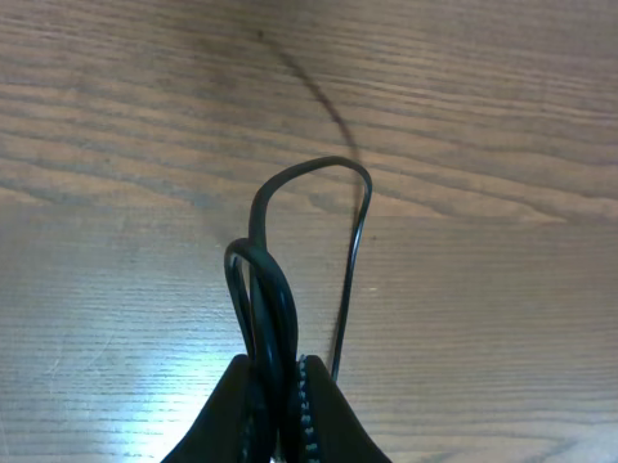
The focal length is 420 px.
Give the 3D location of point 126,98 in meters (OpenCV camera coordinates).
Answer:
(-0.113, -0.083, 0.252)

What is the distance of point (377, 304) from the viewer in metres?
0.304

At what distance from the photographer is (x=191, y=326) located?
270 mm

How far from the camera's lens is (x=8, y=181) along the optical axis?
236 mm

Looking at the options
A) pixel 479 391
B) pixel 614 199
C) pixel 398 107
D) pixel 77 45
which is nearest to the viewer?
pixel 77 45

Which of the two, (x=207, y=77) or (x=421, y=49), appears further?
(x=421, y=49)

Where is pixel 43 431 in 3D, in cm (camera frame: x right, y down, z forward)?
(-16.7, 12.6, 24.9)

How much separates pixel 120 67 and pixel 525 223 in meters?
0.310

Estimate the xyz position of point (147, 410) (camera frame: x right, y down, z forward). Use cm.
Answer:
(-10.6, 11.8, 26.5)

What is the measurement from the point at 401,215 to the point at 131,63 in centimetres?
20.5

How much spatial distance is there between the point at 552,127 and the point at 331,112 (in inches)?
7.05

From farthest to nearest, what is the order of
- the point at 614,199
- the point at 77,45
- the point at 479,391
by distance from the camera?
the point at 614,199, the point at 479,391, the point at 77,45

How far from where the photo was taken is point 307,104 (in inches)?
11.10

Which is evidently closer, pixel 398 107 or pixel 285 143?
pixel 285 143

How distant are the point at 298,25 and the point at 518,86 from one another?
173mm

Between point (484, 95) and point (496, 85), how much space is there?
0.013 metres

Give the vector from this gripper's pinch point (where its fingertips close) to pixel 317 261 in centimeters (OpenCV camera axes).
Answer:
(1.3, -1.3, 19.5)

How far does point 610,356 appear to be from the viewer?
362 millimetres

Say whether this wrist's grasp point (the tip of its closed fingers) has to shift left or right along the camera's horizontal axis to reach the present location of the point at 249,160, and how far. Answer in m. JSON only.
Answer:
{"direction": "left", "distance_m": 0.032}

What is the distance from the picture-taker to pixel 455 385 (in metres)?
0.325

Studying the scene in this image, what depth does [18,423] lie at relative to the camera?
24.5 centimetres

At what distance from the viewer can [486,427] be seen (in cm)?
33.4

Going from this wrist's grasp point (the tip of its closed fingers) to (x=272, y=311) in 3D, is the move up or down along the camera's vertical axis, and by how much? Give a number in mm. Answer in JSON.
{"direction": "up", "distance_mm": 17}

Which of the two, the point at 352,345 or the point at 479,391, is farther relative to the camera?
the point at 479,391

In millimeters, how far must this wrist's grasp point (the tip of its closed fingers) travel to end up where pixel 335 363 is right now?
212

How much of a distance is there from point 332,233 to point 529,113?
0.591ft

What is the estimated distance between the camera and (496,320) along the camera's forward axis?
33.1 cm
